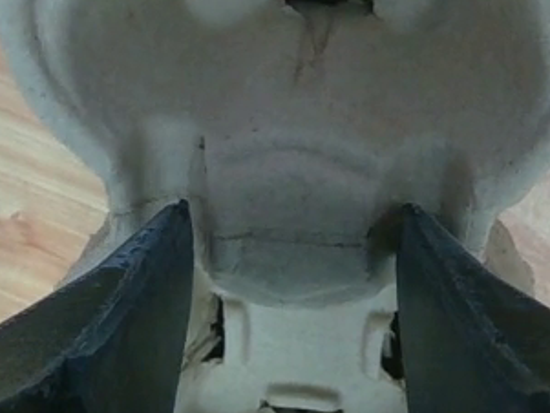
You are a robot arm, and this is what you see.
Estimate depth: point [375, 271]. Maybe 15.0 cm.
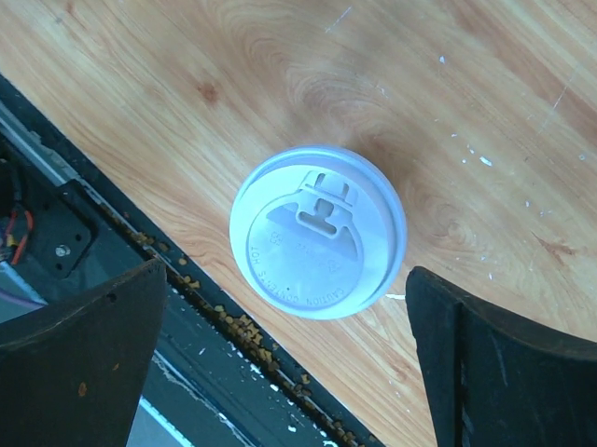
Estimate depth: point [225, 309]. Maybe 36.2 cm.
